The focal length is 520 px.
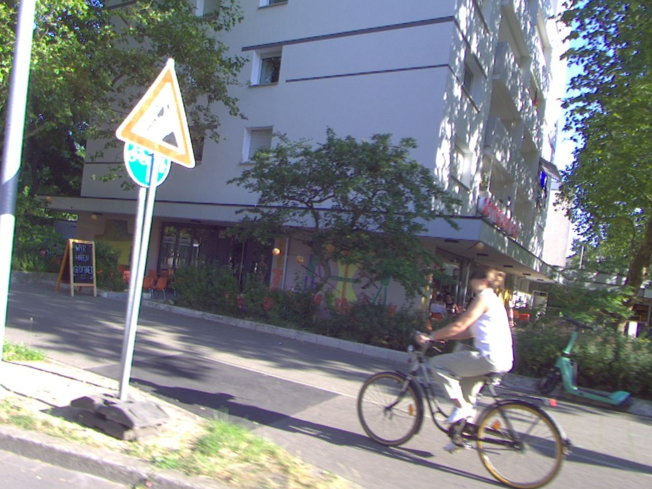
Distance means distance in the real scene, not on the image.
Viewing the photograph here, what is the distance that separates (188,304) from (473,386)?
885 cm

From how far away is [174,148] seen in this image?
441 cm

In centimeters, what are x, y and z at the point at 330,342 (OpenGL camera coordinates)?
(8, -181, -987)

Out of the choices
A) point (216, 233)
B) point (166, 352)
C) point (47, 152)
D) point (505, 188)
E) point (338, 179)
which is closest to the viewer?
point (166, 352)

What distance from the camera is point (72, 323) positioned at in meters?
8.80

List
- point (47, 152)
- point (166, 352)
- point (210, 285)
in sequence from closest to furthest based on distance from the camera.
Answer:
point (166, 352) < point (210, 285) < point (47, 152)

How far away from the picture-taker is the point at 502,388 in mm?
4254

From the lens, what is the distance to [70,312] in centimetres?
1009

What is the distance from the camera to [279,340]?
9.88 metres

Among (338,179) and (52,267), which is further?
(52,267)

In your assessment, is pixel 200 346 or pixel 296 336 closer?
pixel 200 346

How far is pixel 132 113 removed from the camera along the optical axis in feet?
13.4

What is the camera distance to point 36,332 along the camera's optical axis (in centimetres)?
772

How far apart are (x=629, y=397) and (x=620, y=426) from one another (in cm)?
96

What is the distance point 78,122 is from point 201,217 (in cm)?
509

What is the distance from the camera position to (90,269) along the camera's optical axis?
1287 cm

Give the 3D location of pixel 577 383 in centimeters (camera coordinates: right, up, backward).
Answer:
(374, -200, -793)

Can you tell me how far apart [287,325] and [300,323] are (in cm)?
29

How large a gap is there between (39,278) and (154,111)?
12403mm

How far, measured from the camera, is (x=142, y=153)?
471cm

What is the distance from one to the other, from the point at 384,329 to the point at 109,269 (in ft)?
26.9

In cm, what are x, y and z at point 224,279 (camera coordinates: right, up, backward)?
(-228, -75, -1145)

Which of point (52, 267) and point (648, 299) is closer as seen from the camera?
point (52, 267)
